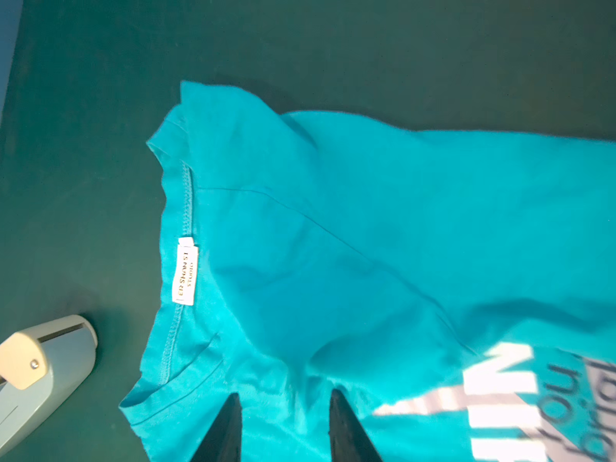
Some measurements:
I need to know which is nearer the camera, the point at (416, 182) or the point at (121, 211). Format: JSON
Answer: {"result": "point at (416, 182)"}
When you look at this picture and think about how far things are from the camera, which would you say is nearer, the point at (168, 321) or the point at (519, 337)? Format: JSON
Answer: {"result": "point at (519, 337)"}
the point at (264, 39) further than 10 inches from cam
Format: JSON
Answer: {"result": false}
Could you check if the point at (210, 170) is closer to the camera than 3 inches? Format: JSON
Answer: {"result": false}
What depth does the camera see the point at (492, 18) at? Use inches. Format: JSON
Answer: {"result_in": 5.8}
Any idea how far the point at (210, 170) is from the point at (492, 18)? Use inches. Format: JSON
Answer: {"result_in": 6.7}
